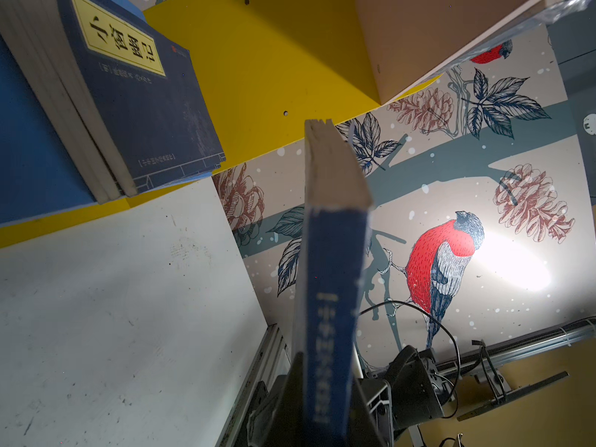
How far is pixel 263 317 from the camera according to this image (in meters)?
0.729

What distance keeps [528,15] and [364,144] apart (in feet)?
1.934

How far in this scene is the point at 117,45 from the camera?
193 millimetres

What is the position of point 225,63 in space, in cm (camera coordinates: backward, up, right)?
(-32.9, 19.2, -9.1)

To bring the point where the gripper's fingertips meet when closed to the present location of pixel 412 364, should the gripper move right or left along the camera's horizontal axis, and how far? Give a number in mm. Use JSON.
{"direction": "right", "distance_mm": 128}

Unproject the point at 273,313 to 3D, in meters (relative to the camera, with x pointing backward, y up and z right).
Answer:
(-0.799, -0.260, -0.071)

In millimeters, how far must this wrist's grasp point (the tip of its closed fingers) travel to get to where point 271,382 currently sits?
637

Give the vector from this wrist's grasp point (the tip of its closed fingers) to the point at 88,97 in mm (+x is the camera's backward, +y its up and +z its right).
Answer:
(-69, 121, -134)

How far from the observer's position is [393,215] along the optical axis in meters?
0.690

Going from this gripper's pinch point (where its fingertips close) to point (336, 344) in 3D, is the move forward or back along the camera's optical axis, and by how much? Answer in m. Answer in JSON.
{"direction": "back", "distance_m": 0.041}

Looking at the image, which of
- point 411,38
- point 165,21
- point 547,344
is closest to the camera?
point 411,38

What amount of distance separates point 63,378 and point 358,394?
0.319 meters

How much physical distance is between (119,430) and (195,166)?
0.277 metres

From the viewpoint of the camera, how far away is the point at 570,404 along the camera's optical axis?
762 millimetres

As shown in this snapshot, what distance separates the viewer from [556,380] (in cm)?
54.9

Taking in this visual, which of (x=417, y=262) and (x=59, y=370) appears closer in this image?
(x=59, y=370)

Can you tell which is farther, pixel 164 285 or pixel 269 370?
pixel 269 370

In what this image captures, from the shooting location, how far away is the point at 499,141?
0.615m

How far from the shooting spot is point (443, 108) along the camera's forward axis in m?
0.630

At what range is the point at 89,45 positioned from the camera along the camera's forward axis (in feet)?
0.554

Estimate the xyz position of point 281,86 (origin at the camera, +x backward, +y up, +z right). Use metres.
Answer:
(-0.329, 0.167, -0.021)

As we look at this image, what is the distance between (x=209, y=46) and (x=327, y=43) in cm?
15.0

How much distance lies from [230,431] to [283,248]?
41.6 cm

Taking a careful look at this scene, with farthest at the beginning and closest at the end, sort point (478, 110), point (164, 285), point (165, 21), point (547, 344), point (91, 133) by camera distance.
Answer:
1. point (547, 344)
2. point (478, 110)
3. point (164, 285)
4. point (165, 21)
5. point (91, 133)

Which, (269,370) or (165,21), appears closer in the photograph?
(165,21)

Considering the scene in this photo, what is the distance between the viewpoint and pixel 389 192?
682mm

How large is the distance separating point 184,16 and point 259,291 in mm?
644
